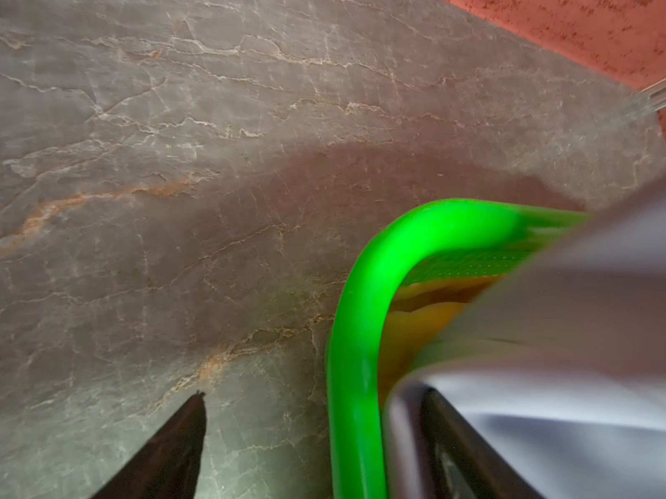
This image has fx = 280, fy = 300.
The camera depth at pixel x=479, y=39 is 13.6 inches.
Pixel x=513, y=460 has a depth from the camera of 4.8 inches.
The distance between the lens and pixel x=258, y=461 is 6.0 inches.
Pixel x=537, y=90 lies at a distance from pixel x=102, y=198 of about 18.9 inches.
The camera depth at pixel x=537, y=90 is 14.8 inches.
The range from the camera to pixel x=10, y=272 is 4.9 inches.
